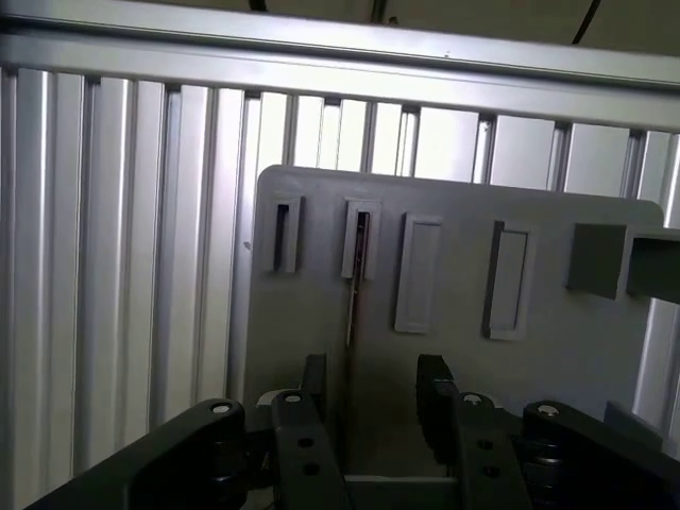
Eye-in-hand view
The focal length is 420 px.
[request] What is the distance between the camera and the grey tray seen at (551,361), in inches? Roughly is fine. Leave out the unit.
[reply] 9
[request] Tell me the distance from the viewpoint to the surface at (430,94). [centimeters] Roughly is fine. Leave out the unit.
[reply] 21
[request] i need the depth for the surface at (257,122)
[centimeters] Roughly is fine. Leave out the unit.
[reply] 21
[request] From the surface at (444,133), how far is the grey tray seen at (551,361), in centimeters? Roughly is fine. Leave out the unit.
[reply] 13
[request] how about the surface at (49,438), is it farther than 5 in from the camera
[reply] yes
